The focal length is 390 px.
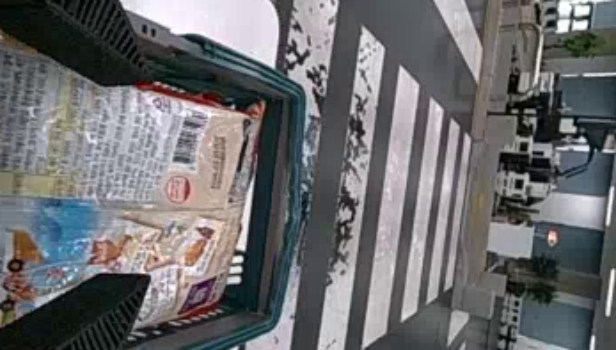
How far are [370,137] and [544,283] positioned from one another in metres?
13.02

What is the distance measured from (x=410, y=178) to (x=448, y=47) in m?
1.63

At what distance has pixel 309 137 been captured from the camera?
2.04 meters

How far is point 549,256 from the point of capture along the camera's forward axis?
12956 millimetres

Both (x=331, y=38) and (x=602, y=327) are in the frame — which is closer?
(x=331, y=38)

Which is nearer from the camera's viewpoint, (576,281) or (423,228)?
(423,228)

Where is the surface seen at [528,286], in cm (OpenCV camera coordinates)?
(724.7, 370.2, 1301.8)

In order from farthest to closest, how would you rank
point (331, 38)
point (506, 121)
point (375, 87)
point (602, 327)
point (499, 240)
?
point (602, 327), point (499, 240), point (506, 121), point (375, 87), point (331, 38)

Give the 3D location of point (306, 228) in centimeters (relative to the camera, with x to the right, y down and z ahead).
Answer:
(-1.3, 29.1, 210.6)

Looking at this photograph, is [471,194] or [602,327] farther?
[602,327]

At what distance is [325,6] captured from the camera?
6.731ft

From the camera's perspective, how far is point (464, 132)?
5.40 metres

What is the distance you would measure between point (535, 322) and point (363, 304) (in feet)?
41.80

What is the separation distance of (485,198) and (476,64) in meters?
2.46

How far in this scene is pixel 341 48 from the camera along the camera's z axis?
2247 millimetres

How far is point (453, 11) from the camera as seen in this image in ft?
13.79

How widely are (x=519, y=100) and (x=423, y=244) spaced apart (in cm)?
380.9

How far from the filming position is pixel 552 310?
1271.4cm

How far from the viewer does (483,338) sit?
10444 mm

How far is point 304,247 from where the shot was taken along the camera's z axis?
211.4cm

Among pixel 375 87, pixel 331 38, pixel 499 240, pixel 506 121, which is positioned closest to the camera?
pixel 331 38

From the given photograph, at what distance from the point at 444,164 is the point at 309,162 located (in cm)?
300.3

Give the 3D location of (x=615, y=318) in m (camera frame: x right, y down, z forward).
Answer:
(7.162, 3.371, 9.321)
